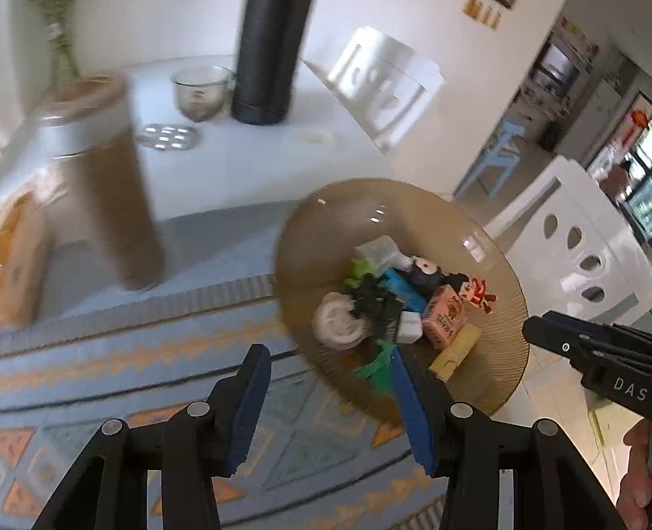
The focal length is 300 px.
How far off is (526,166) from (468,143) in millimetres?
2124

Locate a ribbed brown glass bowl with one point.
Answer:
(331, 220)

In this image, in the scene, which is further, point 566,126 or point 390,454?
point 566,126

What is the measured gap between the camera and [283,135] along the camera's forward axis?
47.5 cm

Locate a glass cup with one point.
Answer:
(200,92)

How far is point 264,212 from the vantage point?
35.7 centimetres

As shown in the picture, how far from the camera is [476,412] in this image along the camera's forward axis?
7.2 centimetres

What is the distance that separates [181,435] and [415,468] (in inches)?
9.69

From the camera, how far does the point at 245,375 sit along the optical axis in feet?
0.306

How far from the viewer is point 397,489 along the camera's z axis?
210 mm

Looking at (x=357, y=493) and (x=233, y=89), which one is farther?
(x=233, y=89)

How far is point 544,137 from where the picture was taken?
3449mm

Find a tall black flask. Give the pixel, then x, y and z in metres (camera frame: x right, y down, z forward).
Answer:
[277, 32], at (-0.070, -0.332, 0.336)

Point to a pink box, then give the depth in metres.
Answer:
[443, 314], 0.290 metres

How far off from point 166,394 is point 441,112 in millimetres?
1386

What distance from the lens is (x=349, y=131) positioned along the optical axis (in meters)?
0.532

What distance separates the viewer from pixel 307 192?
39.6cm

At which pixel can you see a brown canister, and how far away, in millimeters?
(103, 176), 155 millimeters

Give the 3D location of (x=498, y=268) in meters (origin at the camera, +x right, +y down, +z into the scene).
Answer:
(0.198, 0.003, 0.311)

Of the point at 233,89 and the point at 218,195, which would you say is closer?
the point at 218,195

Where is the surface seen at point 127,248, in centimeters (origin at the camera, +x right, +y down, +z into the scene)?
(-16.5, -1.5, 21.4)

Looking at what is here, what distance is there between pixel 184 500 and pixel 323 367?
182 mm
